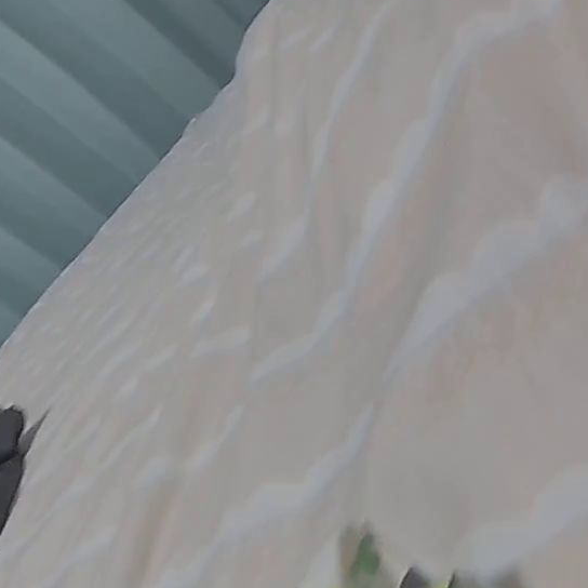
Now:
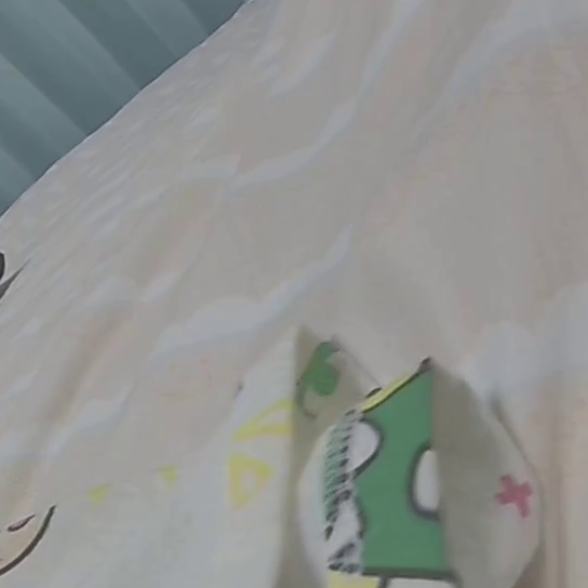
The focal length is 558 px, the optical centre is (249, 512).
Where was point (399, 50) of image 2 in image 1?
[373, 259]
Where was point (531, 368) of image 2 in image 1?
[515, 546]
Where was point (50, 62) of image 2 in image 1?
[15, 201]
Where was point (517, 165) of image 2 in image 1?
[484, 381]
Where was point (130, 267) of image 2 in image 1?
[169, 439]
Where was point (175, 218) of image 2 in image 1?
[200, 391]
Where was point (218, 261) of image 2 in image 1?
[257, 444]
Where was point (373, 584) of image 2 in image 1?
out of view
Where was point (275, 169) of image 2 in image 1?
[284, 354]
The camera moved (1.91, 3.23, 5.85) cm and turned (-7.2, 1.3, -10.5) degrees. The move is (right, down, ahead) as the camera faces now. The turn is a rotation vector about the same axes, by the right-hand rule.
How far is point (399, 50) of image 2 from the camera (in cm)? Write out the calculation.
Same point in image 1: (373, 259)
Lens distortion: too large to triangulate
Depth by eye ≈ 15.3 cm
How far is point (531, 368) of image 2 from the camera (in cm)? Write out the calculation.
Same point in image 1: (515, 546)
Lens distortion: too large to triangulate
Depth by eye ≈ 10.1 cm
